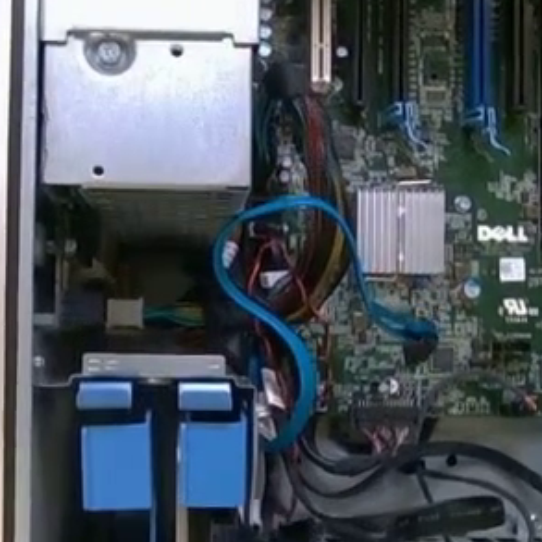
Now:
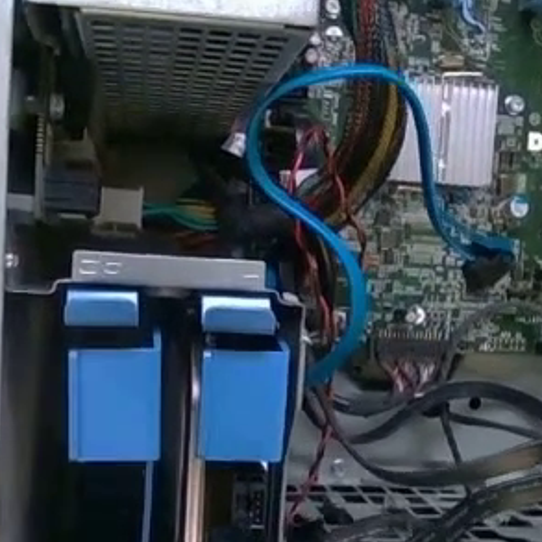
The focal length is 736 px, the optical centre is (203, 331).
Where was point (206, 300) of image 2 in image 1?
[181, 386]
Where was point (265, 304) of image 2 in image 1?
[225, 387]
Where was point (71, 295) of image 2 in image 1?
[81, 386]
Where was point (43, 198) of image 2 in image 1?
[61, 315]
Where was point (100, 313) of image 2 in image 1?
[103, 399]
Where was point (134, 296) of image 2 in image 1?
[128, 385]
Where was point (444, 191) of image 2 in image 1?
[407, 280]
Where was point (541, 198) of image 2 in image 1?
[493, 281]
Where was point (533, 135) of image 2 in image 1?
[482, 228]
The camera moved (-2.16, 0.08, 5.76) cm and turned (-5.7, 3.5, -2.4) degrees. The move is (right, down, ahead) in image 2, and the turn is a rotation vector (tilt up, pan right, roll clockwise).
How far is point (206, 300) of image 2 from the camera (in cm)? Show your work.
Same point in image 1: (181, 386)
Lens distortion: small
Without the rotation = (181, 386) rotated by (5.7, -3.5, 2.4) degrees = (135, 311)
Parallax in x = 135 - 206 = -71 px
Pixels from centre = 135 - 203 = -68 px
Depth = (focal length * move right - pixels from centre * move ahead) / parallax = (736 * (-2.16) - (-68) * 5.76) / (-71) = (-1589.76 - (-391.68)) / (-71) = -1198.08 / (-71) = 16.9 cm
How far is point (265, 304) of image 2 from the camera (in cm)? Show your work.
Same point in image 1: (225, 387)
Lens distortion: small
Without the rotation = (225, 387) rotated by (5.7, -3.5, 2.4) degrees = (179, 314)
Parallax in x = 179 - 265 = -86 px
Pixels from centre = 179 - 203 = -24 px
Depth = (focal length * move right - pixels from centre * move ahead) / parallax = (736 * (-2.16) - (-24) * 5.76) / (-86) = (-1589.76 - (-138.24)) / (-86) = -1451.52 / (-86) = 16.9 cm
